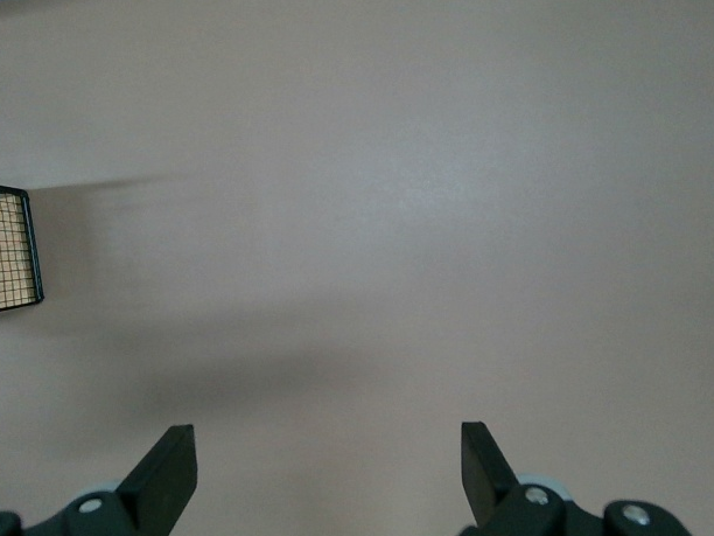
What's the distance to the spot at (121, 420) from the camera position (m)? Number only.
0.648
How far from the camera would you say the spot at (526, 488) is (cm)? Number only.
10.8
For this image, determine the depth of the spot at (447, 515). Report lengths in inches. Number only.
25.7
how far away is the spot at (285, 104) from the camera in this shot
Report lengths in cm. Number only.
61.2
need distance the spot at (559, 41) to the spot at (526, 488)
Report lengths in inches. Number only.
25.7
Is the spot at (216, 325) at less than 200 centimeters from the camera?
yes
